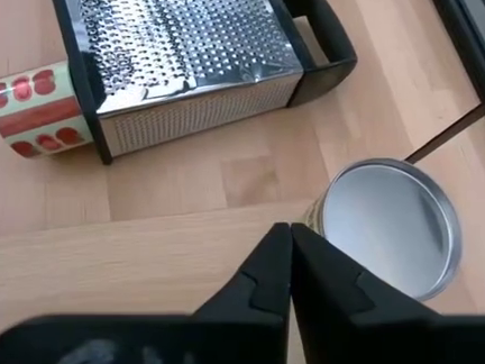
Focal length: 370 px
Question: How far left or right of the fingertips is the silver-topped can? Report lengths in centimeters. Reply in plain English.
Answer: For the silver-topped can: 5.1 cm right.

Question: Tell me the along-axis distance from the gripper's tips to the silver-topped can. Report lengths in centimeters. Reply in plain English.
Answer: Around 5.2 cm to go.

